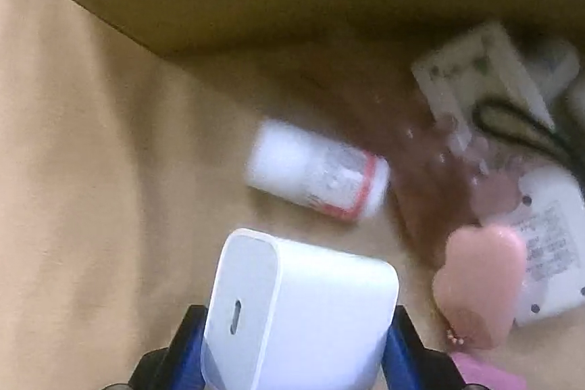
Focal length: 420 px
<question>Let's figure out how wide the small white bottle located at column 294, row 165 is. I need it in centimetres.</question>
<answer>2.3 centimetres</answer>
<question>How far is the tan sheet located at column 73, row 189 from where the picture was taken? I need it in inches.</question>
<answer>5.8 inches</answer>
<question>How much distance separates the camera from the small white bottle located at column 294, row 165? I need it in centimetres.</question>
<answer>13.0 centimetres</answer>
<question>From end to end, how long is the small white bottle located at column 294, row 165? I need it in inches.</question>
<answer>1.8 inches</answer>
